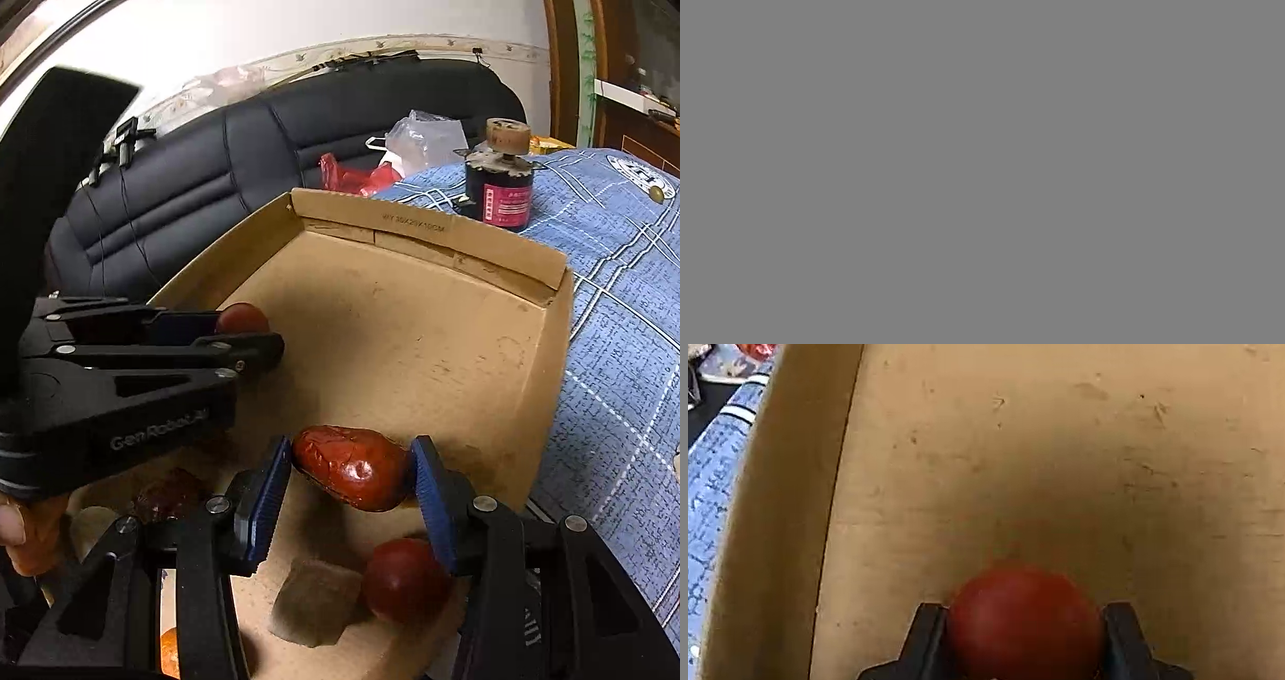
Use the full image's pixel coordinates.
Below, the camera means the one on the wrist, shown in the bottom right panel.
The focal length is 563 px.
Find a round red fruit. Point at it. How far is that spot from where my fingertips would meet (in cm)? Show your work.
Where the fingertips would meet: pixel (1023, 621), depth ≈ 13.1 cm
Round red fruit: pixel (1026, 634), depth ≈ 10.1 cm
Forward = object depth - fingertip depth = 10.1 - 13.1 = -3.0 cm
Right of the fingertips ≈ 0.1 cm
Down from the fingertips ≈ -0.5 cm
Straight-line distance = sqrt(forward^2 + right^2 + down^2) = sqrt((-3.0)^2 + 0.1^2 + (-0.5)^2) = 3.0 cm
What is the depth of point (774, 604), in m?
0.12
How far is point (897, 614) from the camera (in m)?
0.13
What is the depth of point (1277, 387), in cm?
17.1
